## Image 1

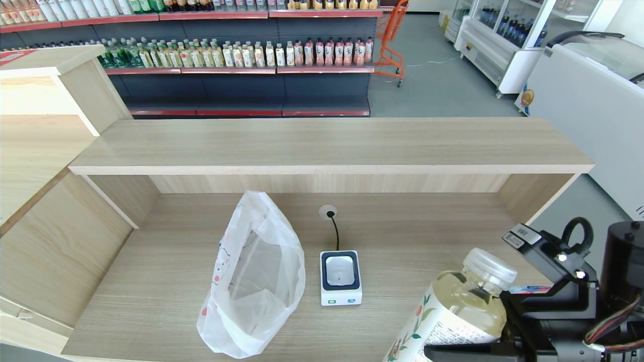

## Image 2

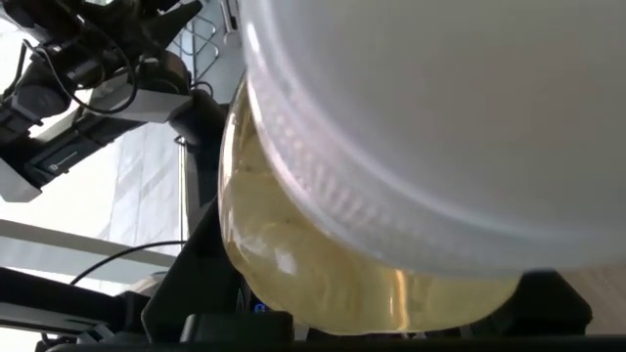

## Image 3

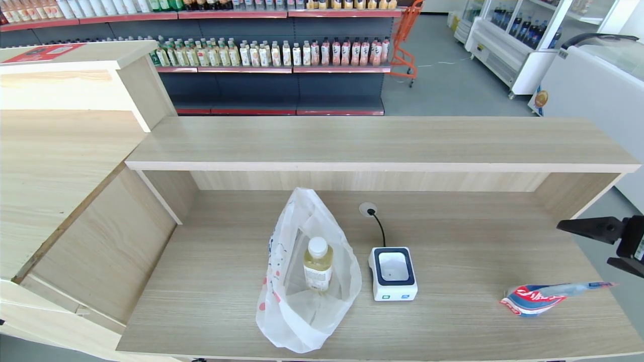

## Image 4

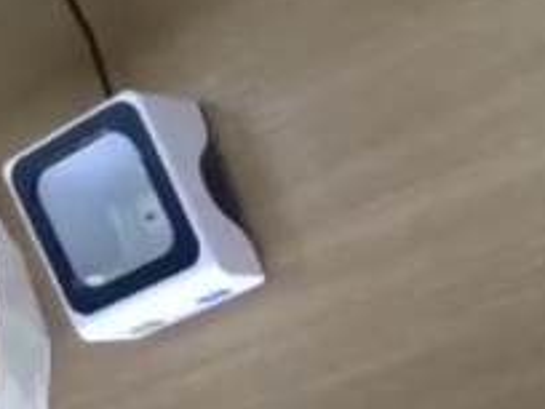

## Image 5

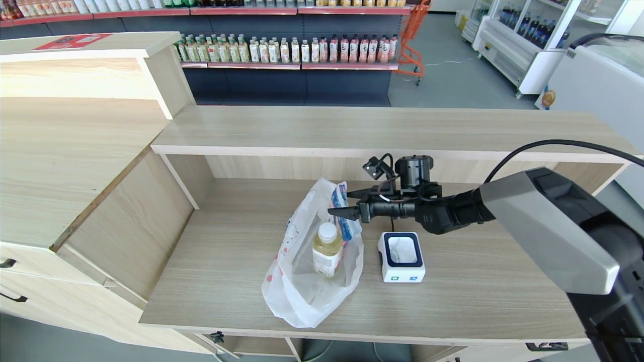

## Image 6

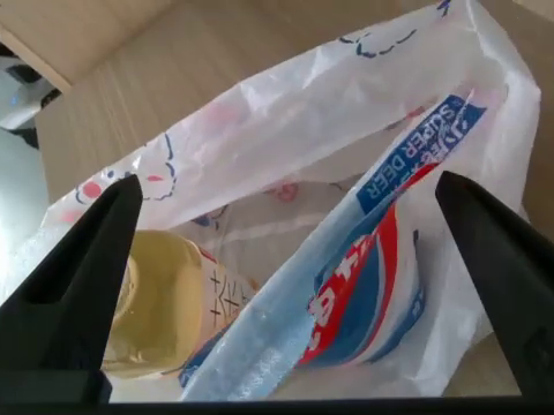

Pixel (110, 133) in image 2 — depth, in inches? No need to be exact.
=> 19
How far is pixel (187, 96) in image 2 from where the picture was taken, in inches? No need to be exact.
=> 19
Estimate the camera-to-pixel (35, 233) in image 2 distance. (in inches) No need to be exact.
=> 50
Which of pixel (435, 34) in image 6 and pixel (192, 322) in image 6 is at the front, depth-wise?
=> pixel (192, 322) in image 6
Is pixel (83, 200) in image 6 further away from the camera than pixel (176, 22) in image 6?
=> No
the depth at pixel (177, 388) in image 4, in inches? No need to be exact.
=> 19
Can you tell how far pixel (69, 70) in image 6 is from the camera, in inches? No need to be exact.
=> 20
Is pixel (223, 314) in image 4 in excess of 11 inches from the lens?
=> Yes
